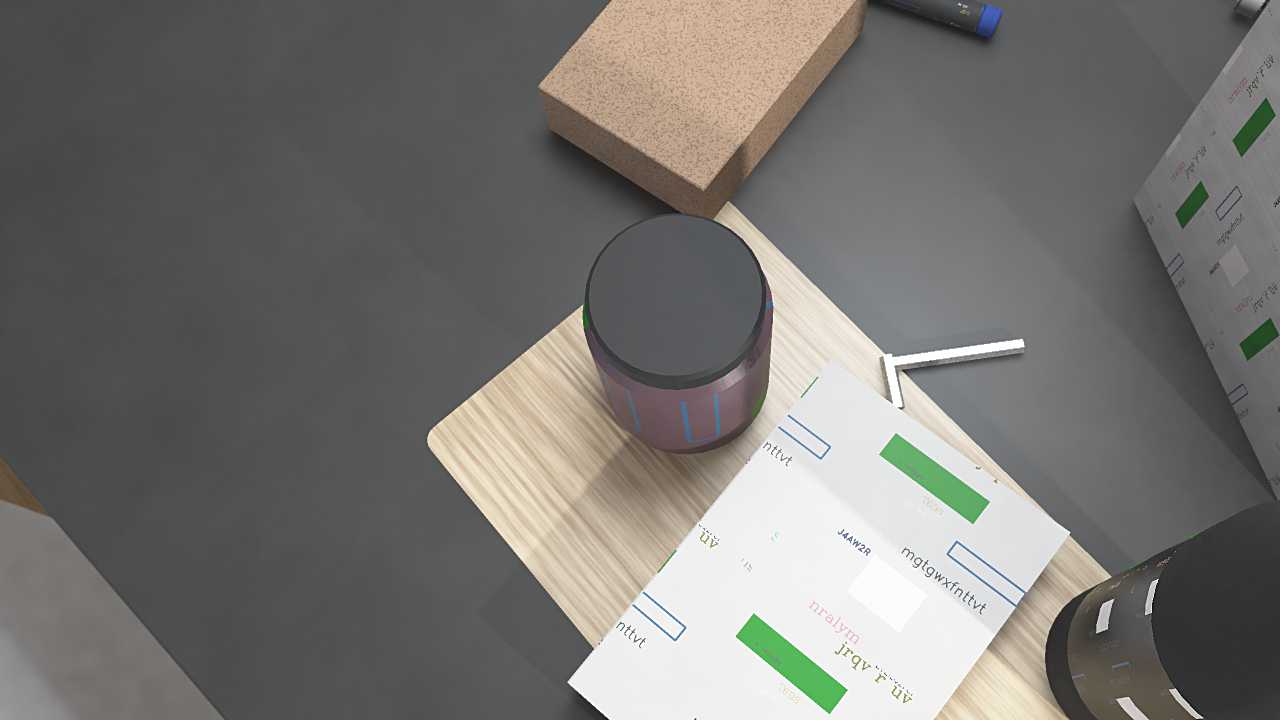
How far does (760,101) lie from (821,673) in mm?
285

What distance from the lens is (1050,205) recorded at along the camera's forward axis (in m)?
0.616

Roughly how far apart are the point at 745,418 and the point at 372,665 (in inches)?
8.57

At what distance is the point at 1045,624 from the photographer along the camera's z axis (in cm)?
54.6

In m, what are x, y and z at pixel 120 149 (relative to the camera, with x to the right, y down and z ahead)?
(-0.302, -0.122, 0.676)

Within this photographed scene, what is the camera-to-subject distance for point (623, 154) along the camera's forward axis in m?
0.615

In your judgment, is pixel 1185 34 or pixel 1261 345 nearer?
pixel 1261 345

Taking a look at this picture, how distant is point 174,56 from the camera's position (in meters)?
0.694

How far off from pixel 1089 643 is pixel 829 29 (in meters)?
0.330

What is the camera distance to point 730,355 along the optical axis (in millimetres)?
481

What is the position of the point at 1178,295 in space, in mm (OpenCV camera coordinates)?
(275, -33, 594)

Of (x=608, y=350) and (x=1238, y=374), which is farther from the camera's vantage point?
(x=1238, y=374)

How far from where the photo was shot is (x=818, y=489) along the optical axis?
541 millimetres

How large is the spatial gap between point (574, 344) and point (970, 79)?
10.43 inches

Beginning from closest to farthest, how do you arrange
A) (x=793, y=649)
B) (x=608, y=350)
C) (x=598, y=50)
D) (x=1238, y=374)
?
(x=608, y=350), (x=793, y=649), (x=1238, y=374), (x=598, y=50)

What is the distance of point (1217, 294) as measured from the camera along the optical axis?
55.5 centimetres

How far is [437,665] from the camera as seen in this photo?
1.849 feet
